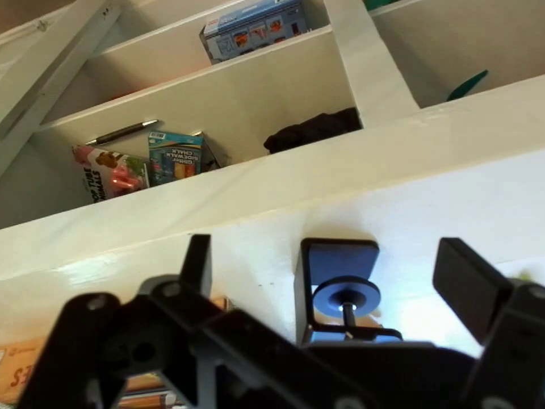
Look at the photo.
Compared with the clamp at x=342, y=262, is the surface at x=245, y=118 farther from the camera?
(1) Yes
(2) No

1

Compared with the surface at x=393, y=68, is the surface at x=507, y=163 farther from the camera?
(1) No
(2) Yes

1

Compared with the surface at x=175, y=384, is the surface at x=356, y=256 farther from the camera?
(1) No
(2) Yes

2

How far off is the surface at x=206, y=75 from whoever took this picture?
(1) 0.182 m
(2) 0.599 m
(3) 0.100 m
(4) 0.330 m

2

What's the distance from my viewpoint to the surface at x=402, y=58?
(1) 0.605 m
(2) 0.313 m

1

